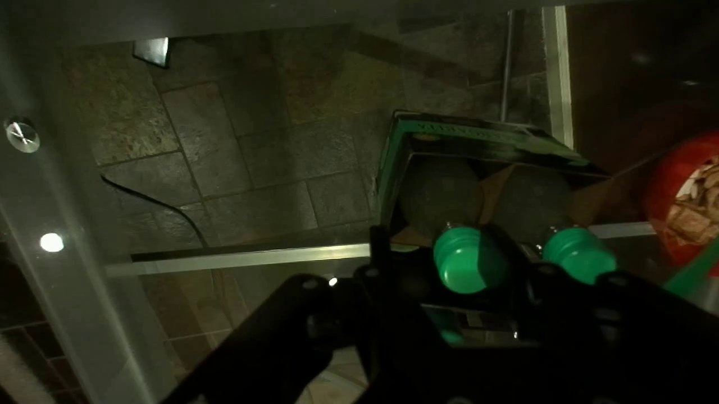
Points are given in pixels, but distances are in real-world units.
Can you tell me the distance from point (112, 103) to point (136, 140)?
106mm

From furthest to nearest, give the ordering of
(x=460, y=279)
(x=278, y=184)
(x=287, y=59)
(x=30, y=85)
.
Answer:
(x=278, y=184) → (x=287, y=59) → (x=30, y=85) → (x=460, y=279)

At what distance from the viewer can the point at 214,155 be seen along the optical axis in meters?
1.121

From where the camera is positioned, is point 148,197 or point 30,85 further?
point 148,197

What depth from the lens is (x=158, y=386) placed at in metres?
0.472

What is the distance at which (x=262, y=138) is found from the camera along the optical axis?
1.100 metres

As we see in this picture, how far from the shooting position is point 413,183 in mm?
219

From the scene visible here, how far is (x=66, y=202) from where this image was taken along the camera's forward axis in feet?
1.200

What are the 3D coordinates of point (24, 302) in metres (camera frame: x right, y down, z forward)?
(-1.103, 0.321, 1.349)

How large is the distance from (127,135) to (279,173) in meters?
0.409

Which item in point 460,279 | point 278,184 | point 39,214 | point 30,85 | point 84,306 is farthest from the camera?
point 278,184

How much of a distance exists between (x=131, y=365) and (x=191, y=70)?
30.91 inches

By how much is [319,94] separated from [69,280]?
761 millimetres

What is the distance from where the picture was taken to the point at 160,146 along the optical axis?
1.110 m

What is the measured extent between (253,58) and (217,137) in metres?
0.234

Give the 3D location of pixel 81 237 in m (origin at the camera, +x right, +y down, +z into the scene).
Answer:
(-0.260, 0.030, 0.382)

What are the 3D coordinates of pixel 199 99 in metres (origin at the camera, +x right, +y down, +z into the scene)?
(-0.417, -0.270, 1.055)

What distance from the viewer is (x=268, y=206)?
118.6cm

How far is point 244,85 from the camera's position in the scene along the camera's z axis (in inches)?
40.91

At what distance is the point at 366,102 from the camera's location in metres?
1.048

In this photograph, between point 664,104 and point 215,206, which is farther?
point 215,206

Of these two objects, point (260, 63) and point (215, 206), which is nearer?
point (260, 63)

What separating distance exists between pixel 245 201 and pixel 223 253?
2.676 feet
